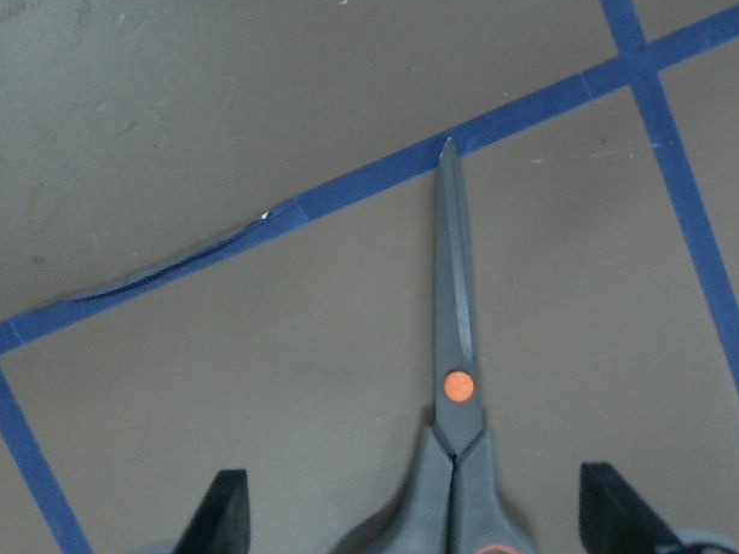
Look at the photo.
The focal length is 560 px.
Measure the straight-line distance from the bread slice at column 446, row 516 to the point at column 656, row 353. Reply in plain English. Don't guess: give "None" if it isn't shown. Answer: None
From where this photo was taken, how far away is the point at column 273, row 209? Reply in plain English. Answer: Roughly 186 mm.
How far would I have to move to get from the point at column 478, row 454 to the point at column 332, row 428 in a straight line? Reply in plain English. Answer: Close to 50 mm.
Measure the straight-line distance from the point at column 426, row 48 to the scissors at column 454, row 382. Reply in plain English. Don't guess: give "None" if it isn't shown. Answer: That's roughly 110 mm.
